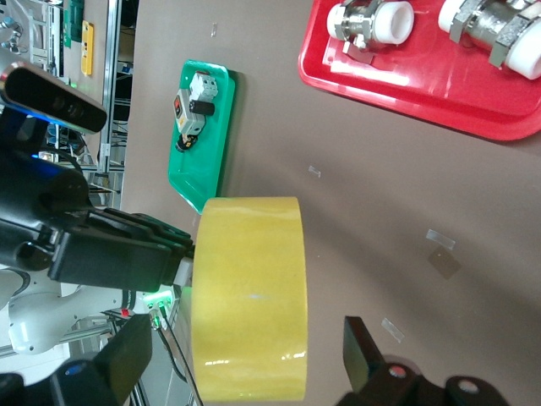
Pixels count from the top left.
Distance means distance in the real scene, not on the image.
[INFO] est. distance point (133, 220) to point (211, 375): 14 centimetres
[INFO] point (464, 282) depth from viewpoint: 33 centimetres
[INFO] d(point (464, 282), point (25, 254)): 39 centimetres
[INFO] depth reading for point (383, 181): 41 centimetres
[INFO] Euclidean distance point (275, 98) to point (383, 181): 27 centimetres
